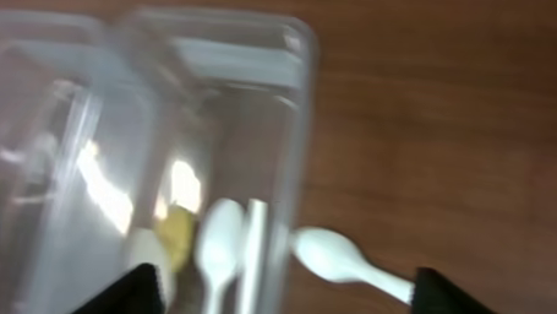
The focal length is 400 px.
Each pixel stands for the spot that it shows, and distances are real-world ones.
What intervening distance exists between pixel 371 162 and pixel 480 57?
0.123 metres

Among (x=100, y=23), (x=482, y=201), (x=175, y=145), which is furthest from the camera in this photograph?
(x=100, y=23)

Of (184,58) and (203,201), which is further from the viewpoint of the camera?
(203,201)

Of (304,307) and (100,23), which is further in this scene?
(100,23)

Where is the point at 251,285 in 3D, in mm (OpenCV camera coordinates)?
(-19, 91, 289)

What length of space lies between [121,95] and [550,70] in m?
0.357

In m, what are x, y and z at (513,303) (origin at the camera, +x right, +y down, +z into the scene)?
(0.160, 0.099, 0.270)

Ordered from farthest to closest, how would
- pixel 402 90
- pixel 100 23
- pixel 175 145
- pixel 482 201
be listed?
1. pixel 100 23
2. pixel 175 145
3. pixel 402 90
4. pixel 482 201

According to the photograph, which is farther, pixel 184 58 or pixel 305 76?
pixel 305 76

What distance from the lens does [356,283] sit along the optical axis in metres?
0.290

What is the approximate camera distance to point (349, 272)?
0.291 meters

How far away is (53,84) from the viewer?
374 millimetres

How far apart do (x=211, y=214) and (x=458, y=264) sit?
0.187m

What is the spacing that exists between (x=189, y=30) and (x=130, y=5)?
6.77 inches

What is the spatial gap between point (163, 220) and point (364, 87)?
0.639ft

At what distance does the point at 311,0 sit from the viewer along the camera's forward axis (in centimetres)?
34.7

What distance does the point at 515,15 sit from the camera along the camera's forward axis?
31.2 centimetres

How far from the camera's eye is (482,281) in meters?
0.276

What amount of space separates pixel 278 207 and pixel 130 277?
228mm

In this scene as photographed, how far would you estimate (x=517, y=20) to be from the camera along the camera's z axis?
12.23 inches

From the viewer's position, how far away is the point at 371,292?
0.943 ft

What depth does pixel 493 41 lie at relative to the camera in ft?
1.019

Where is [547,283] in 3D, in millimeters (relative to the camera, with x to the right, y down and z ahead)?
(183, 86, 269)
